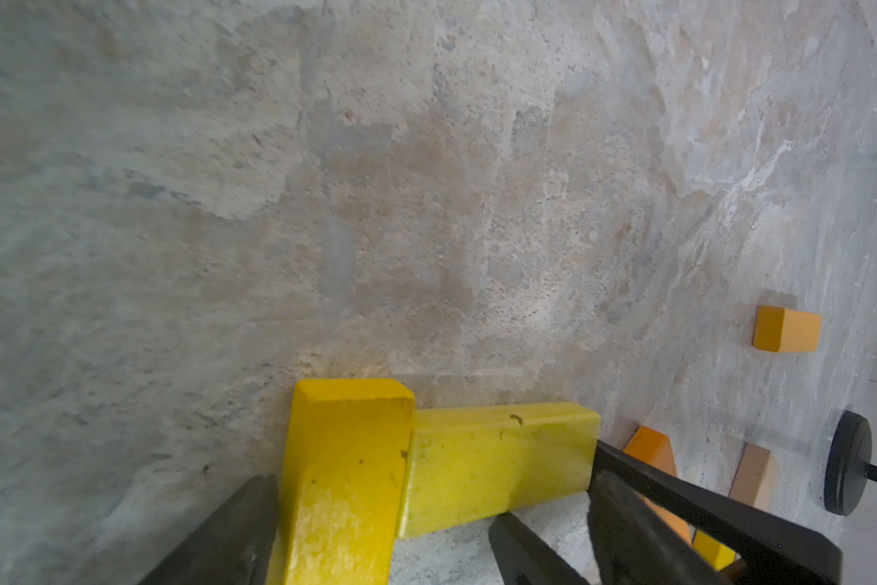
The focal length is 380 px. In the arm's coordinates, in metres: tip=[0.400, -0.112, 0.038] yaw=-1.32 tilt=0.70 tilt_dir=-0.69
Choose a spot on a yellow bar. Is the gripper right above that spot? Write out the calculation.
Yellow bar: pixel (324, 518)
Going straight down, the gripper lands at: (424, 477)
Offset right in the picture: about -0.026 m
Offset up in the picture: about -0.001 m
Picture right, in the arm's axes = (cos(yaw), sin(yaw)) = (cos(-1.32), sin(-1.32)) = (0.248, -0.969)
Picture up, in the arm's axes = (-sin(yaw), cos(yaw)) = (0.969, 0.248)
Move = offset right * picture right + offset up * picture up = -0.026 * (0.248, -0.969) + (-0.001) * (0.969, 0.248) = (-0.007, 0.025) m
Goal = tip + move = (0.400, -0.112) + (-0.007, 0.025) = (0.393, -0.087) m
Length of the move = sqrt((-0.007)^2 + 0.025^2) = 0.026 m
Lined up (within 0.02 m)? 0.026 >= 0.02, so no
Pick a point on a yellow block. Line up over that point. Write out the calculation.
Yellow block: pixel (493, 460)
Going straight down, the gripper lands at: (424, 477)
Offset right in the picture: about 0.022 m
Offset up in the picture: about -0.003 m
Picture right, in the arm's axes = (cos(yaw), sin(yaw)) = (cos(-1.32), sin(-1.32)) = (0.248, -0.969)
Picture up, in the arm's axes = (-sin(yaw), cos(yaw)) = (0.969, 0.248)
Move = offset right * picture right + offset up * picture up = 0.022 * (0.248, -0.969) + (-0.003) * (0.969, 0.248) = (0.003, -0.022) m
Goal = tip + move = (0.400, -0.112) + (0.003, -0.022) = (0.403, -0.134) m
Length of the move = sqrt(0.003^2 + (-0.022)^2) = 0.022 m
Lined up before the move (within 0.02 m)? 0.022 >= 0.02, so no
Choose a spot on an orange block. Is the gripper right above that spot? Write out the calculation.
Orange block: pixel (650, 446)
Going straight down, the gripper lands at: (424, 477)
Offset right in the picture: about 0.132 m
Offset up in the picture: about -0.036 m (as if seen from straight overhead; perspective puts the point's pixel above the landing spot)
Picture right, in the arm's axes = (cos(yaw), sin(yaw)) = (cos(-1.32), sin(-1.32)) = (0.248, -0.969)
Picture up, in the arm's axes = (-sin(yaw), cos(yaw)) = (0.969, 0.248)
Move = offset right * picture right + offset up * picture up = 0.132 * (0.248, -0.969) + (-0.036) * (0.969, 0.248) = (-0.002, -0.137) m
Goal = tip + move = (0.400, -0.112) + (-0.002, -0.137) = (0.398, -0.249) m
Length of the move = sqrt((-0.002)^2 + (-0.137)^2) = 0.137 m
Lined up (within 0.02 m)? 0.137 >= 0.02, so no
